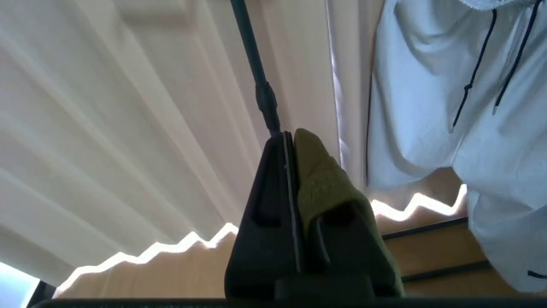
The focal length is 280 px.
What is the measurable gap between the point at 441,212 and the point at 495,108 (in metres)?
0.730

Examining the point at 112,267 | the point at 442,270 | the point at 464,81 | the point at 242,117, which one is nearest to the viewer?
the point at 464,81

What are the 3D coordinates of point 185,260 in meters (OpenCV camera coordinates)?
(-0.396, 0.496, 1.288)

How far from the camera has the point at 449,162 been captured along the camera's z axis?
655 mm

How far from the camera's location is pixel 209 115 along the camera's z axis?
78.1 centimetres

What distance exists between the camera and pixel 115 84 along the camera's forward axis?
0.686 metres

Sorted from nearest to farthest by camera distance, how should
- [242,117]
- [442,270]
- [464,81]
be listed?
[464,81] → [242,117] → [442,270]

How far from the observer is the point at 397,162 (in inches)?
30.51

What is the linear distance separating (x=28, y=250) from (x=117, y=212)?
537 millimetres

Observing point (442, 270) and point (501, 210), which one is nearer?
point (501, 210)

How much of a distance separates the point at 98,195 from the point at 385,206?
110.4cm

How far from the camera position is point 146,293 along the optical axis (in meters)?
1.231

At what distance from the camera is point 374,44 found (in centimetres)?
62.2

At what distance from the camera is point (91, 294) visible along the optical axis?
129.6 cm

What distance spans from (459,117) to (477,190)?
0.734ft

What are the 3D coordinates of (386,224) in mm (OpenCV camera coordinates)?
(478, 295, 1155)

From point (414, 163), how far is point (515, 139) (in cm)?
21.1

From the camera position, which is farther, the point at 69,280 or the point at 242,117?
the point at 69,280

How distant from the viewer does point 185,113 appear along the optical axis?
745mm

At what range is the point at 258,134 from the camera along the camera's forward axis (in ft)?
2.634

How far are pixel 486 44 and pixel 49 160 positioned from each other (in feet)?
3.663

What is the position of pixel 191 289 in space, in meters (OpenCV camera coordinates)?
(-0.348, 0.588, 1.199)

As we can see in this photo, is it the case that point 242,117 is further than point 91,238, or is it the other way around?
point 91,238
